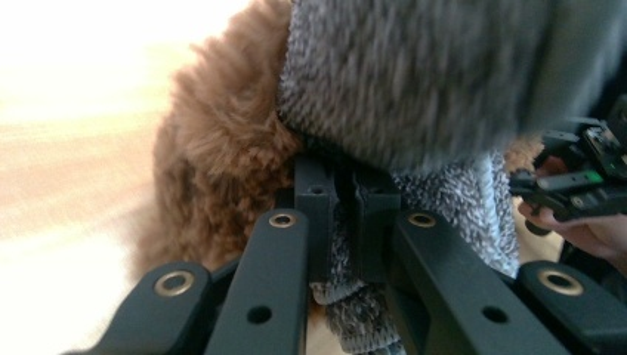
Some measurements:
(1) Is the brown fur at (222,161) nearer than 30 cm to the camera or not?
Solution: yes
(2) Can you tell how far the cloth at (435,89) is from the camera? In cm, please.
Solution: 7.5 cm
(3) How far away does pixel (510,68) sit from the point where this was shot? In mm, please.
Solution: 66 mm
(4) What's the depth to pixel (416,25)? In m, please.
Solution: 0.070 m
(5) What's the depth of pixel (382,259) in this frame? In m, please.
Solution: 0.087 m
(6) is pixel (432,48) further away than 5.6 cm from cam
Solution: yes
